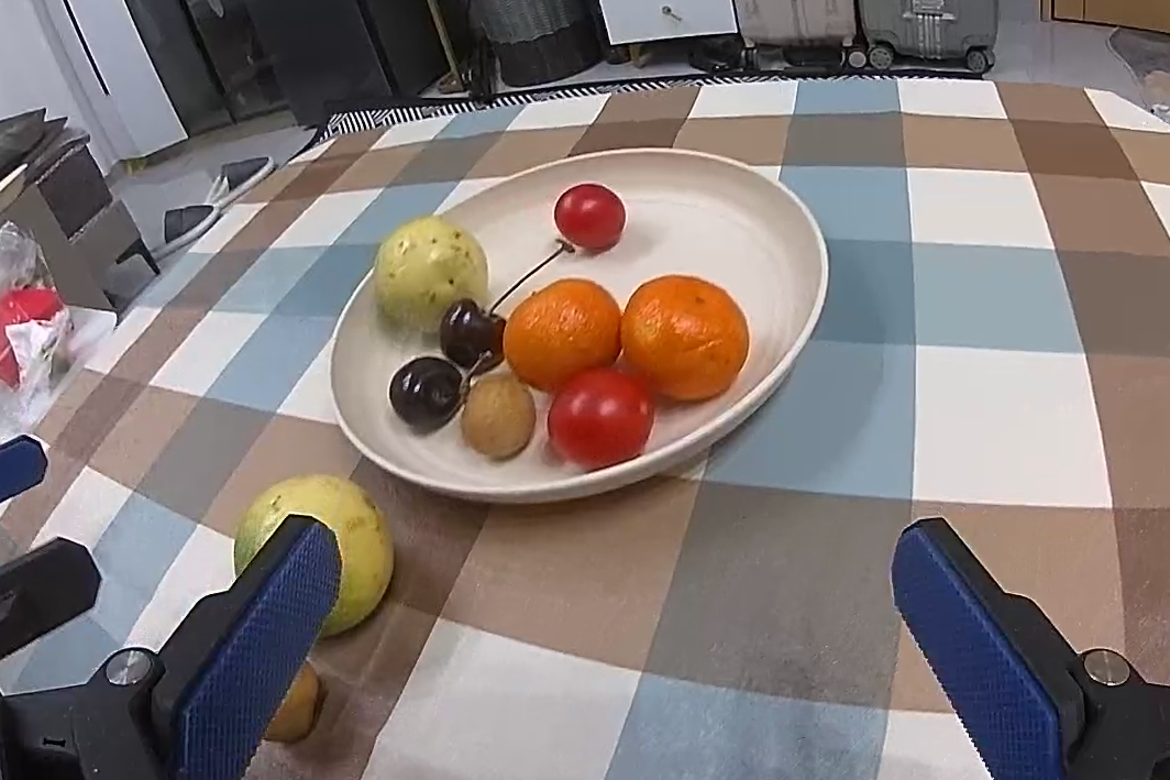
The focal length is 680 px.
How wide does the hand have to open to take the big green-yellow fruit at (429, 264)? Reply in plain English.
The big green-yellow fruit at (429, 264) is approximately 5.3 cm in width.
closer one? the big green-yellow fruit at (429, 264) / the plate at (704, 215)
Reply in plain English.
Looking at the big green-yellow fruit at (429, 264) and the plate at (704, 215), what sits nearer the lens is the big green-yellow fruit.
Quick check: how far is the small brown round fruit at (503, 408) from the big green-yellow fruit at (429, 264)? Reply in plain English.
Taking depth into account, the small brown round fruit at (503, 408) and the big green-yellow fruit at (429, 264) are 8.4 cm apart.
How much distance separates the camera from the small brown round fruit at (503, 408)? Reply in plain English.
The picture puts the small brown round fruit at (503, 408) at a depth of 23.8 cm.
